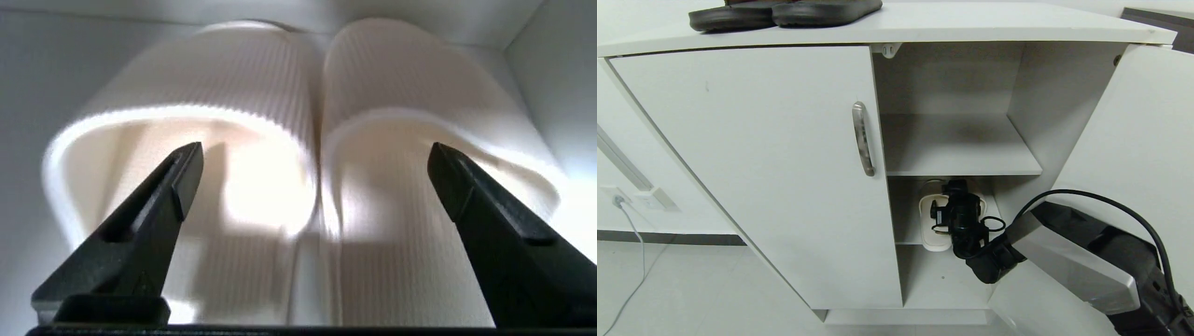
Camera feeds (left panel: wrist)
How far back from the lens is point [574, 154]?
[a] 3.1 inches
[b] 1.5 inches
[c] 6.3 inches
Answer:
c
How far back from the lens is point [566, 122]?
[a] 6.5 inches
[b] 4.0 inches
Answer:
a
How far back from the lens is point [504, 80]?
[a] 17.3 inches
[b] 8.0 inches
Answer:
b
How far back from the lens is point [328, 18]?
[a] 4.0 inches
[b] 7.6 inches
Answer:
b
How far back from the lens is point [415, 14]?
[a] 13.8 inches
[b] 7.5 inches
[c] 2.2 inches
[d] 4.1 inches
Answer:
b
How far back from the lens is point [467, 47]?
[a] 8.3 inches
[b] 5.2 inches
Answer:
a
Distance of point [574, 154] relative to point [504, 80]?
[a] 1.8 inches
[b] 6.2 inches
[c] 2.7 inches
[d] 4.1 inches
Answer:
c
